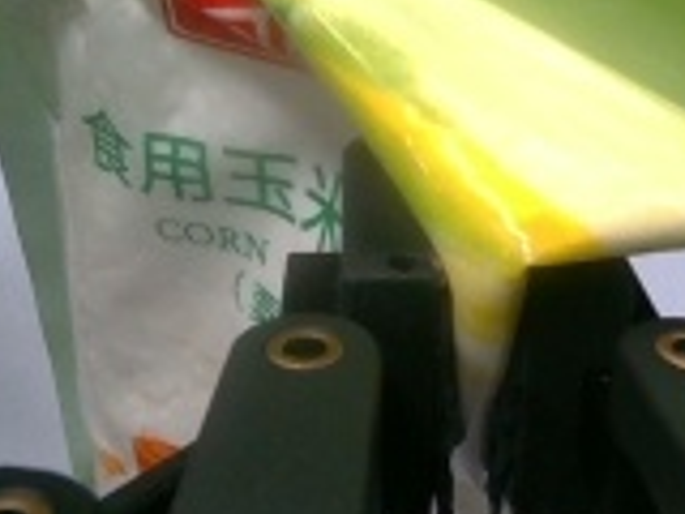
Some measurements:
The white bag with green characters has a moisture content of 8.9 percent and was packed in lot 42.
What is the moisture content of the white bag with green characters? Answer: 8.9 percent
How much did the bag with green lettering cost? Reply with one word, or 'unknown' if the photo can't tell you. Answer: Unknown
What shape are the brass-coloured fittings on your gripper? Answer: Round, like rings
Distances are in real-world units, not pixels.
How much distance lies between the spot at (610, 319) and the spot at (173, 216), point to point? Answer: The distance is about 2.8 in.
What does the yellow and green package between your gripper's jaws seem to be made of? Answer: It seems to be made of thin, shiny plastic.
